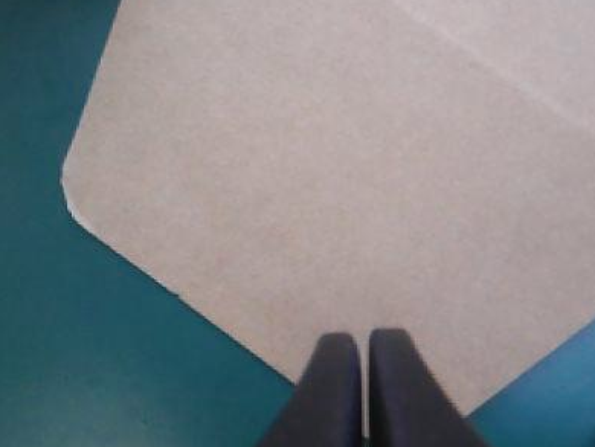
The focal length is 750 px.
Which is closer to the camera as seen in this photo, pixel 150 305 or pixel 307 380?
pixel 307 380

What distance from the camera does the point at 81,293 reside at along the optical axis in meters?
0.196

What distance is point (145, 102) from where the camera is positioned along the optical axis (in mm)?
194

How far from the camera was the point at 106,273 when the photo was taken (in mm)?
196

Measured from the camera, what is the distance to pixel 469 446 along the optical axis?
0.083m

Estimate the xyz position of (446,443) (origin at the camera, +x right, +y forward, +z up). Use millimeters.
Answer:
(16, 83, -24)

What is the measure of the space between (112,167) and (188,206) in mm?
23

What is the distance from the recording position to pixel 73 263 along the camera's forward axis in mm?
197

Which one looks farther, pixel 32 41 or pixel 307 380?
pixel 32 41

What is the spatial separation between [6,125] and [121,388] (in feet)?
0.240

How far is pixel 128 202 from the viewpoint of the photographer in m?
0.197

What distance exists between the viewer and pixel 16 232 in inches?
7.81

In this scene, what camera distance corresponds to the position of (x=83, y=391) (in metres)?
0.194

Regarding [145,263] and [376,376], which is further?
[145,263]

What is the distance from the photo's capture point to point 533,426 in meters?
0.184

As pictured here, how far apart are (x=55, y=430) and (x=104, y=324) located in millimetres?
28

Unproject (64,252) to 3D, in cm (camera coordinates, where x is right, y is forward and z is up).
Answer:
(-5.8, 19.7, -0.7)

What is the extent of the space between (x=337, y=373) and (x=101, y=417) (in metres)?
0.110

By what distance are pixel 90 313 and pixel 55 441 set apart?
32 millimetres

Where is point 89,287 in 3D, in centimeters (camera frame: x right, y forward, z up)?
(-5.2, 19.6, -1.6)
